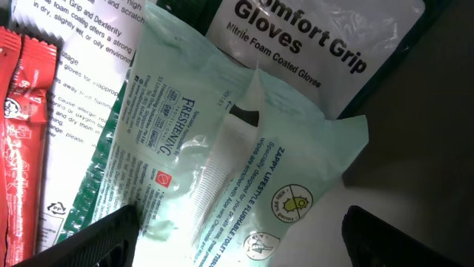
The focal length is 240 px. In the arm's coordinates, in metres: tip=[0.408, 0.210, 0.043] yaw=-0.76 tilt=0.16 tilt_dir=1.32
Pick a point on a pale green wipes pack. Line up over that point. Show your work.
Pale green wipes pack: pixel (207, 148)
Where the gripper would land: (236, 219)
Error right in the image: about -0.008 m
Error up in the image: about 0.033 m
Image right, in the arm's axes = (cos(yaw), sin(yaw)) = (cos(-0.76), sin(-0.76)) = (0.725, -0.689)
Image up, in the arm's axes = (-sin(yaw), cos(yaw)) = (0.689, 0.725)
Move = error right * image right + error up * image up = -0.008 * (0.725, -0.689) + 0.033 * (0.689, 0.725) = (0.017, 0.029) m
Goal = tip + move = (0.408, 0.210) + (0.017, 0.029) = (0.425, 0.239) m
Distance to move = sqrt(0.017^2 + 0.029^2) = 0.034 m
Lined up to begin with (within 0.02 m)? 0.034 >= 0.02, so no
